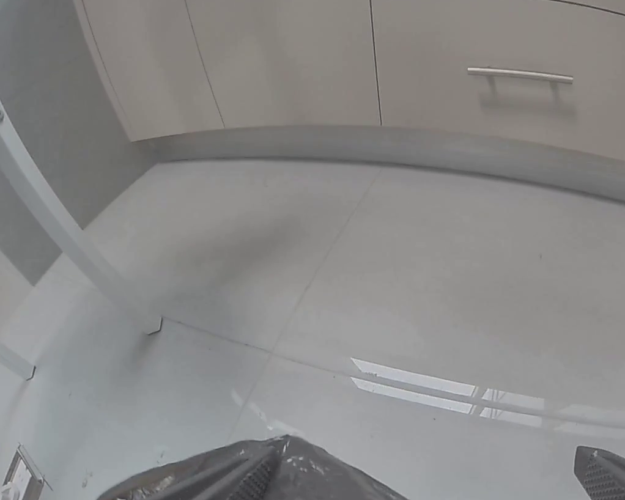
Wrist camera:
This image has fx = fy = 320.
Input: Checking: how far is the surface at <199, 220> from my camera right now?
Output: The depth is 69.6 centimeters.
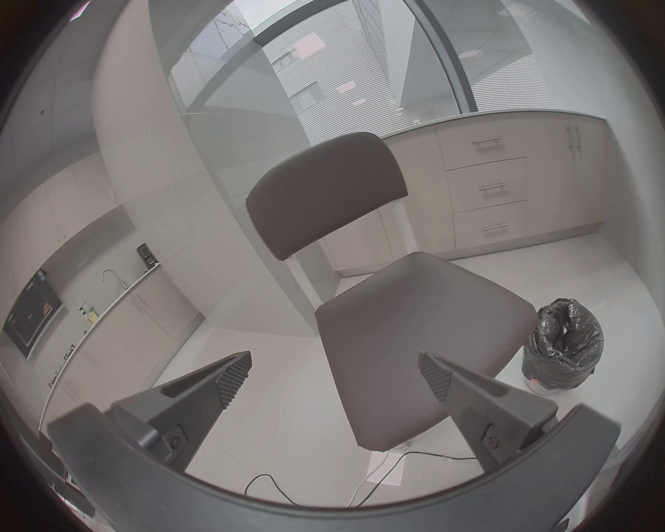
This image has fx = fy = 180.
Input: Checking: how far is the surface at <306, 385> from my camera right now?
Output: The depth is 73.6 centimeters.
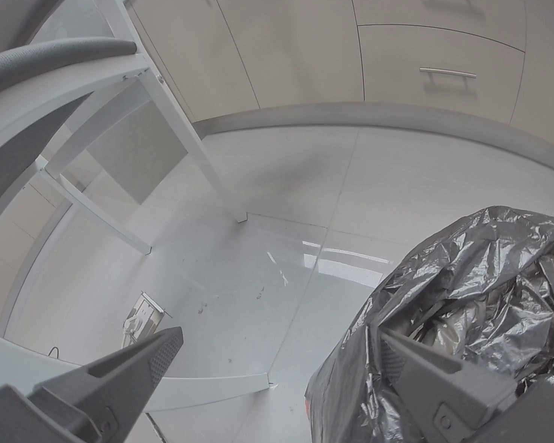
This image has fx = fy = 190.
Input: Checking: how far is the surface at <439, 175> from my camera right now?
Output: The depth is 41.4 centimeters.
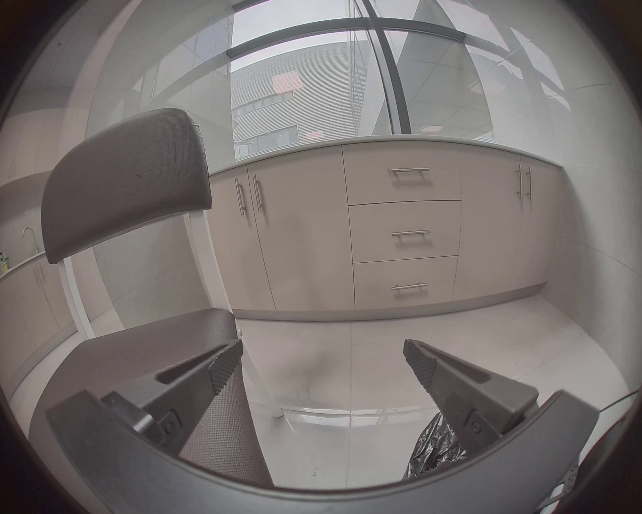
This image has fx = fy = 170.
Input: Checking: how far is the surface at <334, 399> from my camera right now?
Output: The depth is 46.3 centimeters.
